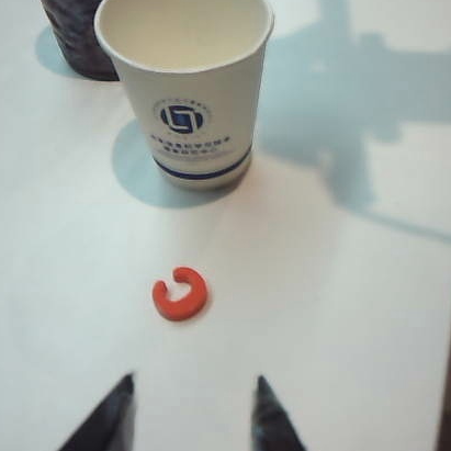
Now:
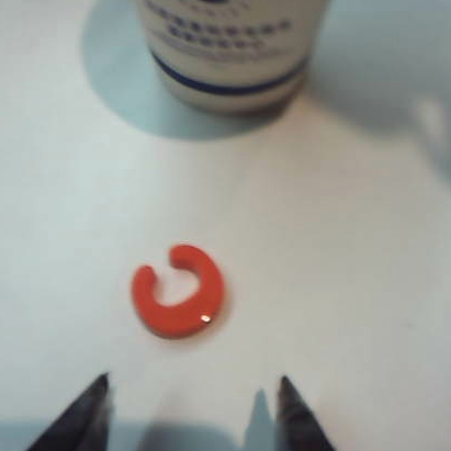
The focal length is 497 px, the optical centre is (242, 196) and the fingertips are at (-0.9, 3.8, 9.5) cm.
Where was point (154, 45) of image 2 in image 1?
[156, 156]
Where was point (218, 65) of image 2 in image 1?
[193, 163]
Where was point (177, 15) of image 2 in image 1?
[168, 141]
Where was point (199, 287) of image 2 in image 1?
[192, 290]
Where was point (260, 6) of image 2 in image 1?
[211, 131]
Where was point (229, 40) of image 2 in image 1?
[197, 150]
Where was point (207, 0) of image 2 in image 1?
[183, 132]
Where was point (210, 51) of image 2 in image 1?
[187, 156]
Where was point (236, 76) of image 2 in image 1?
[204, 167]
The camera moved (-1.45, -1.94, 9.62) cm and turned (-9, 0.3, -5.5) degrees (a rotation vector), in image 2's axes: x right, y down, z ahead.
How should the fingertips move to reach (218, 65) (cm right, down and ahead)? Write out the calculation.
Match in image 1: (193, 163)
Lens distortion: small
Corrected for the turn = (193, 163) rotated by (9, -0.3, 5.5) degrees = (196, 78)
Disparity in x = 196 − 218 = -22 px
Pixels from centre = 196 − 242 = -46 px
Depth = (focal length × move right − pixels from centre × move ahead) ÷ disparity = (497 × (-1.45) − (-46) × 9.62) ÷ (-22) = (-720.65 − (-442.52)) ÷ (-22) = -278.13 ÷ (-22) = 12.6 cm
Right of the camera = (x − centre x) × depth ÷ focal length = (218 − 242) × 12.6 ÷ 497 = -0.6 cm
Down from the camera = (y − centre y) × depth ÷ focal length = (65 − 196) × 12.6 ÷ 497 = -3.3 cm
From the fingertips = (right, down, depth) − fingertips = (-0.6, -3.3, 12.6) − (-0.9, 3.8, 9.5) = (0.3, -7.1, 3.1) cm
Between the fingers? no
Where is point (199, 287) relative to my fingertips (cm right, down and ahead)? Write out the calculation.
Match in image 1: (192, 290)
Lens distortion: small
Corrected for the turn = (192, 290) rotated by (9, -0.3, 5.5) degrees = (185, 206)
Disparity in y = 206 − 287 = -81 px
Pixels from centre = 206 − 196 = 10 px
Depth = (focal length × move down − pixels from centre × move ahead) ÷ disparity = (497 × (-1.94) − 10 × 9.62) ÷ (-81) = (-964.18 − 96.2) ÷ (-81) = -1060.38 ÷ (-81) = 13.1 cm
Right of the camera = (x − centre x) × depth ÷ focal length = (199 − 242) × 13.1 ÷ 497 = -1.1 cm
Down from the camera = (y − centre y) × depth ÷ focal length = (287 − 196) × 13.1 ÷ 497 = 2.4 cm
From the fingertips = (right, down, depth) − fingertips = (-1.1, 2.4, 13.1) − (-0.9, 3.8, 9.5) = (-0.2, -1.4, 3.6) cm
Between the fingers? no
